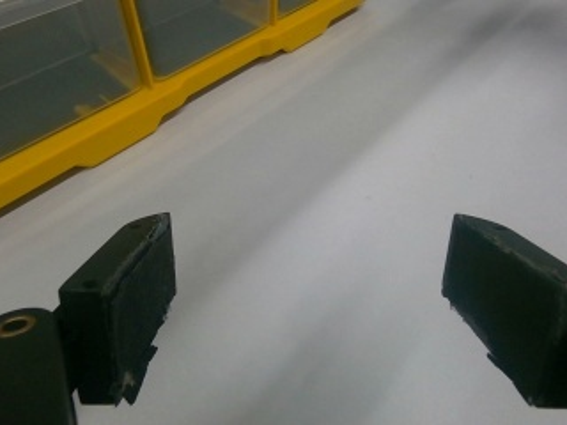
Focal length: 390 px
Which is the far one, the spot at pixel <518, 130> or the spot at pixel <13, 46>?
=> I'd go with the spot at pixel <518, 130>.
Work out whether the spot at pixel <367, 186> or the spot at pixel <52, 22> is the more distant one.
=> Farther: the spot at pixel <367, 186>
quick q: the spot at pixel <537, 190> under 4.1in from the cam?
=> No
